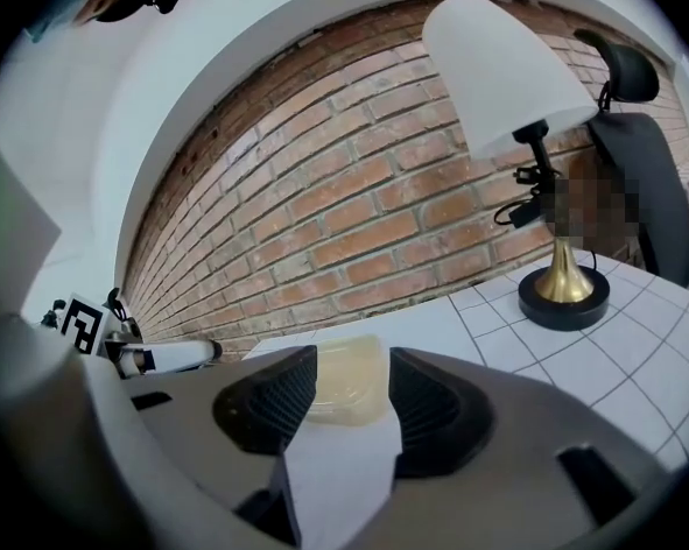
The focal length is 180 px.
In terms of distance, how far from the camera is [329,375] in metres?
0.253

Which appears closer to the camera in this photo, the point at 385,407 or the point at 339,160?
the point at 385,407

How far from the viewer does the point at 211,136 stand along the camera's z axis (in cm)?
36.7

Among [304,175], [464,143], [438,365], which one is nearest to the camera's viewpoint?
[438,365]

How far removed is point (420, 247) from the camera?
32.5 centimetres

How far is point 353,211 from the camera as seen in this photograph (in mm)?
338

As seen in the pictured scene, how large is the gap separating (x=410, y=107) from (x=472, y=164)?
16.3cm

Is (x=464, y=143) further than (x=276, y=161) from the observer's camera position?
No

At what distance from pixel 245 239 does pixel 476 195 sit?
0.543 metres

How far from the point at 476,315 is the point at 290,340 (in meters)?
0.396

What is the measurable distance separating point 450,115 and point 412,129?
0.085m

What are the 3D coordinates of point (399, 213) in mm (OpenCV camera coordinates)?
(105, -117, 316)

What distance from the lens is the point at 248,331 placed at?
541 mm

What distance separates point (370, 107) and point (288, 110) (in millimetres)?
190

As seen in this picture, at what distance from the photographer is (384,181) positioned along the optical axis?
305 millimetres

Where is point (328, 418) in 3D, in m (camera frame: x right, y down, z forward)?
(-0.020, 0.175, 0.181)

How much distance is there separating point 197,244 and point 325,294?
493 millimetres

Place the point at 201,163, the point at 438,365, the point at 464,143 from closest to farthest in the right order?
the point at 438,365 < the point at 464,143 < the point at 201,163

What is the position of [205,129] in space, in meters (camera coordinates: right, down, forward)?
(-0.441, -0.449, 0.364)

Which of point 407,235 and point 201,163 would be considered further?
point 201,163

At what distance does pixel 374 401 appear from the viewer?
0.606 feet

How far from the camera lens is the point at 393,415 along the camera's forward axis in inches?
6.19

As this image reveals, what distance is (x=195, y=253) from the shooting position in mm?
515
